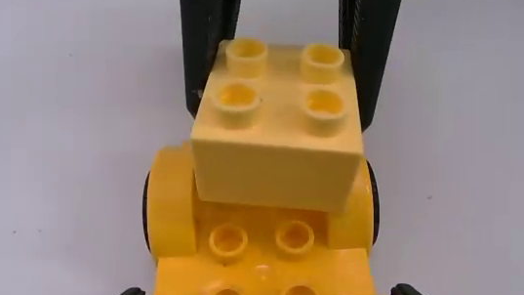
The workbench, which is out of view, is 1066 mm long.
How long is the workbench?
1066 mm
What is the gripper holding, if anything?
It is holding a pale yellow toy block with four studs on top.
Tell me the width of the pale yellow two-by-two block @ <277, 161> in the real world. Answer in cm. Roughly is fine. Return JSON.
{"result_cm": 3}
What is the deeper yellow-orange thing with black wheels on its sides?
A toy vehicle base
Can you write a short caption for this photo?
A wrist camera looks down at toy building pieces on a plain, pale surface.
